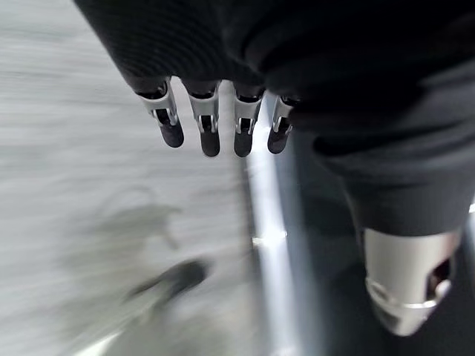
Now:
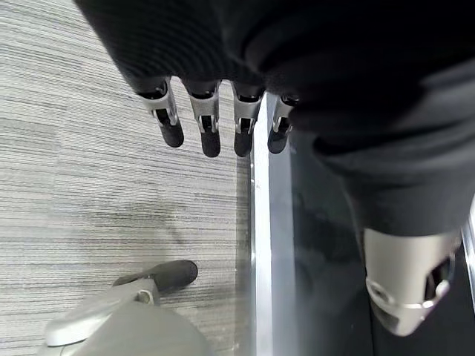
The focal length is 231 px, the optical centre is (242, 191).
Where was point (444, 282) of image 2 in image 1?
on the gripper
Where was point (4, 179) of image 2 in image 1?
out of view
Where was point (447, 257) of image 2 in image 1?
on the gripper
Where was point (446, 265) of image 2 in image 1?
on the gripper
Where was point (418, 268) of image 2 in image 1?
on the gripper
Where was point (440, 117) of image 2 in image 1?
on the gripper
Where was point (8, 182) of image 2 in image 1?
out of view
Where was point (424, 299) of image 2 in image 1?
on the gripper
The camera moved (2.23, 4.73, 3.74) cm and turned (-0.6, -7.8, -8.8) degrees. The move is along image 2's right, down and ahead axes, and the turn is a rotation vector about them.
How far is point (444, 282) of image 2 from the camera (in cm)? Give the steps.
Match in image 1: it moves with the camera, so can't triangulate
Depth ≈ 6.9 cm
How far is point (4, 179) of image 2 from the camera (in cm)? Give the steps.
Match in image 1: out of view, so can't triangulate
Depth ≈ 44.6 cm
